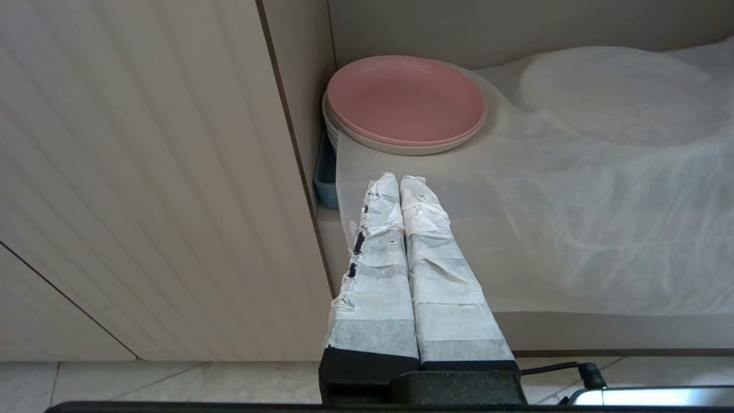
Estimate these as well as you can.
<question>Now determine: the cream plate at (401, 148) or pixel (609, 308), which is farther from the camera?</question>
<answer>pixel (609, 308)</answer>
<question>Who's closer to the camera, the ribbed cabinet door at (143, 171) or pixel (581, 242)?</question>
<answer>the ribbed cabinet door at (143, 171)</answer>
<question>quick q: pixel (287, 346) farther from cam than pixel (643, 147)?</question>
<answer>yes</answer>
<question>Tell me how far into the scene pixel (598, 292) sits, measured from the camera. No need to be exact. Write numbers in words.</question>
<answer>four hundred eighty-nine millimetres</answer>
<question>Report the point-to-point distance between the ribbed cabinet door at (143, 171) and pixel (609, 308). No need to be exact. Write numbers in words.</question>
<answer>five hundred ninety-two millimetres</answer>
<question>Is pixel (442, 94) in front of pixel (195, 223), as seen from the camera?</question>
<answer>no</answer>
